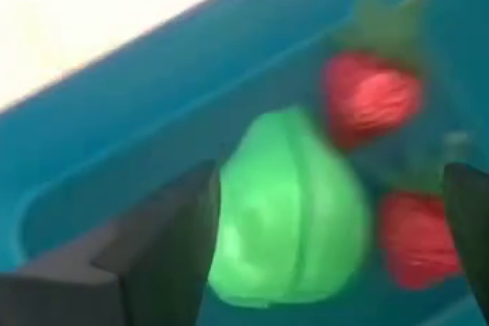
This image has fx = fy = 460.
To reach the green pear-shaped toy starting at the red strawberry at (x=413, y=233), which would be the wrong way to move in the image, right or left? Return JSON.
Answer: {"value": "right"}
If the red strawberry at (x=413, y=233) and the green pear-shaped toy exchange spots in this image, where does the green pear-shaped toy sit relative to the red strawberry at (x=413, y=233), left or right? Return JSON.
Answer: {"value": "right"}
